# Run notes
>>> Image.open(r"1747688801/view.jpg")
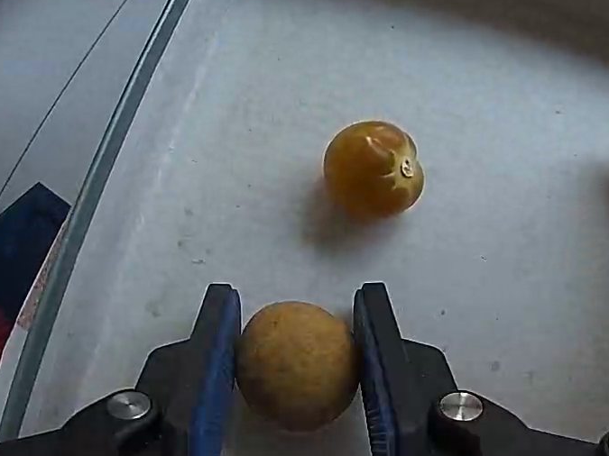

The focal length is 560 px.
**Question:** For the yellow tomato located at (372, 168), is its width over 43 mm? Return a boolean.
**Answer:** False

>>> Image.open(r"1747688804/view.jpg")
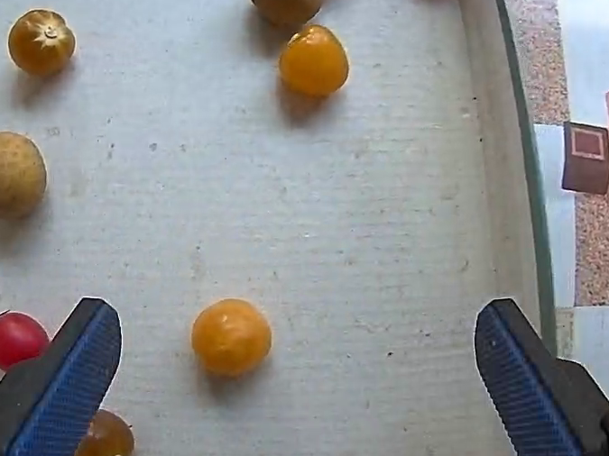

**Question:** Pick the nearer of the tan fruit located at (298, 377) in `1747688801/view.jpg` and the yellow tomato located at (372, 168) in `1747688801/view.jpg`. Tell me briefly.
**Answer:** The tan fruit is closer.

